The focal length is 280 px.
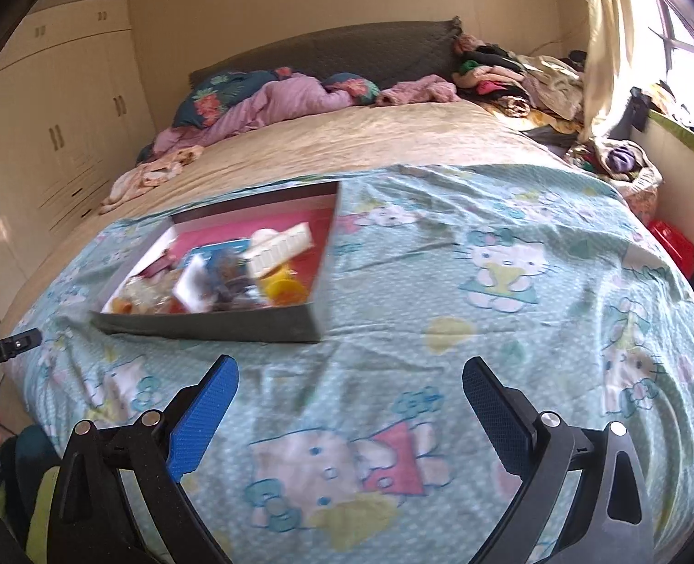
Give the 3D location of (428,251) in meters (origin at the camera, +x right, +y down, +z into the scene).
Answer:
(0.078, -0.029, 0.262)

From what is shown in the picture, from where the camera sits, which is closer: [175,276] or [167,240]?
[175,276]

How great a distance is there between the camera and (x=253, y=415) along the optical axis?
0.17 meters

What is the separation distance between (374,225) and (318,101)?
129.2cm

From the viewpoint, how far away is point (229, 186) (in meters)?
0.55

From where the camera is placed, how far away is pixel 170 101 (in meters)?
1.91

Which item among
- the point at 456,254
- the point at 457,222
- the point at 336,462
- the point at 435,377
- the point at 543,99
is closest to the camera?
the point at 336,462

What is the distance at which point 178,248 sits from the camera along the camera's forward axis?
14.58 inches

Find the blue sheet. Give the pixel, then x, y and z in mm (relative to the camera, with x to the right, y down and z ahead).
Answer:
(490, 274), at (125, -6, 222)

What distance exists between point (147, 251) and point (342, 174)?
0.35 m

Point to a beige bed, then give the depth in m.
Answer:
(376, 137), 0.679 m

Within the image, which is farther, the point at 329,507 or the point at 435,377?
the point at 435,377

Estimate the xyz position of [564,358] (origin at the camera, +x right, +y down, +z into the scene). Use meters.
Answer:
(0.152, 0.054, 0.148)

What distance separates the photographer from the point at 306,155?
2.047 ft

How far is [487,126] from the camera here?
2.281 feet

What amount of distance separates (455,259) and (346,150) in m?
0.47

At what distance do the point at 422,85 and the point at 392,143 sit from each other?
3.113 ft

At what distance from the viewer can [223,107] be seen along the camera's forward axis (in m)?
1.18

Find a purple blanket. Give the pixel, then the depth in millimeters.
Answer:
(270, 105), 1246 millimeters

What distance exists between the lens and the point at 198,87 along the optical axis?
110.3cm
